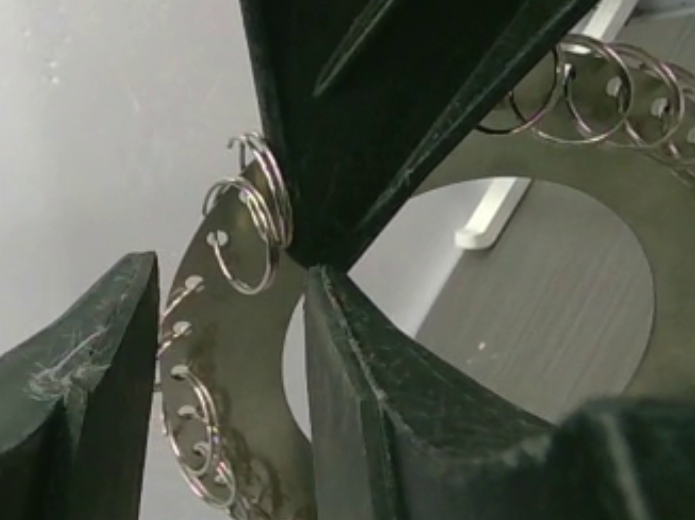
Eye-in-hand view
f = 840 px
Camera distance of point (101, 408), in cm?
8.6cm
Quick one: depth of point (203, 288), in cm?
16.8cm
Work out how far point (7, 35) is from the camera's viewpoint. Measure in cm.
71.6cm
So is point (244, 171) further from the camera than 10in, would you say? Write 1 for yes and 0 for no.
0
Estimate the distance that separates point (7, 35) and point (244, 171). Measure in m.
0.662m
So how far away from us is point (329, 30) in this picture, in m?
0.135m
